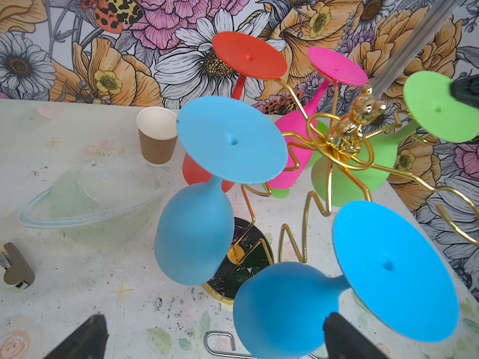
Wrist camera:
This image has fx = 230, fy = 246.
The lateral move that lines the hand up with the paper cup @ x=156, y=137 is 11 centimetres left.
Projected onto the approach axis, the distance from the fingertips to the paper cup @ x=156, y=137 comes to 38 centimetres.
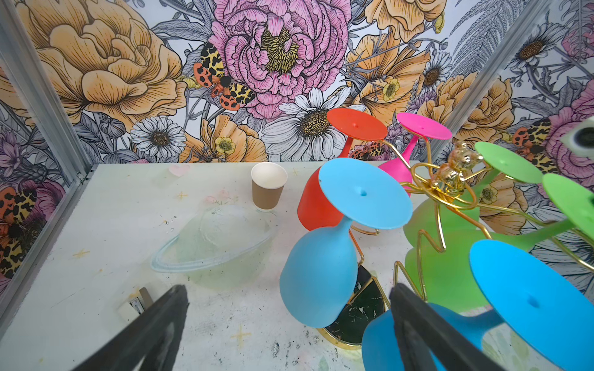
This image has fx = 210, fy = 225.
The lateral move that lines the hand up with the paper cup @ x=269, y=189 is 4 centimetres left.
Projected onto the approach axis, the distance from the fingertips to the paper cup @ x=269, y=189 comes to 34 centimetres.
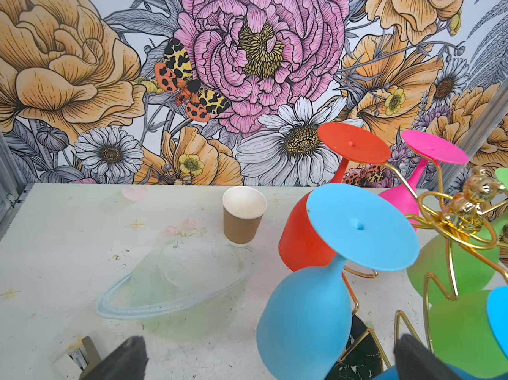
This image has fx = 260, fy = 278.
The lateral move that lines the hand up with the paper cup @ x=243, y=215 is 5 centimetres left.
Projected onto the approach axis, the distance from the fingertips to the paper cup @ x=243, y=215 comes to 36 centimetres.
